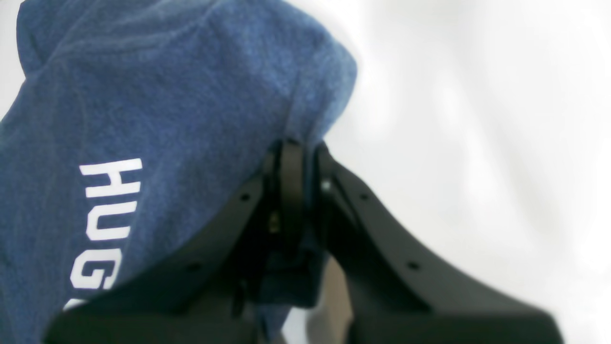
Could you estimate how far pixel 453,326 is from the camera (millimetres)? 37
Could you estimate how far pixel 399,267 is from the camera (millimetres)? 57
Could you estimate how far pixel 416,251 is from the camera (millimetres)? 63
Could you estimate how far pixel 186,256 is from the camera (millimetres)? 62
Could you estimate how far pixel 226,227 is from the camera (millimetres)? 73
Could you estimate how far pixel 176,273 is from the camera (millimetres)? 57
